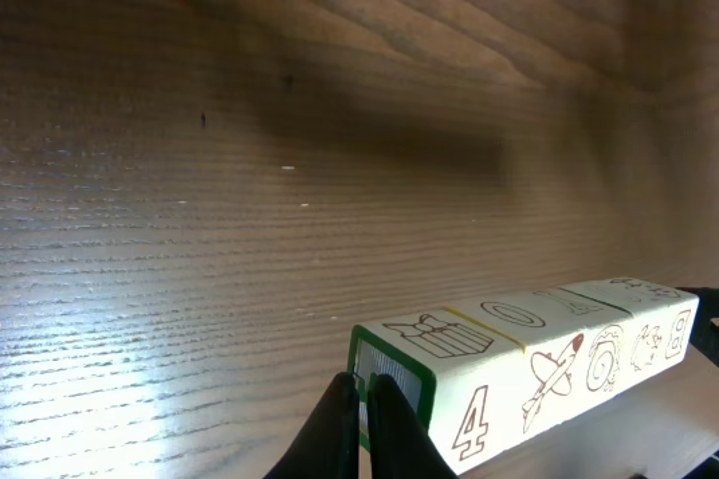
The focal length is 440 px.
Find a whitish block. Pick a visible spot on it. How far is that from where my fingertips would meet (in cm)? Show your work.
Where the fingertips would meet: pixel (360, 396), depth ≈ 9.5 cm
Whitish block: pixel (503, 362), depth ≈ 10.7 cm
Forward = object depth − fingertip depth = 10.7 − 9.5 = 1.2 cm
Right of the fingertips ≈ 3.5 cm
Down from the fingertips ≈ -0.4 cm
Straight-line distance = √(forward² + right² + down²) = √(1.2² + 3.5² + (-0.4)²) = 3.7 cm
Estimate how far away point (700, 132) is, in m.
0.391
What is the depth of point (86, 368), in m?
0.156
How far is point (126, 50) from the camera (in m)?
0.142
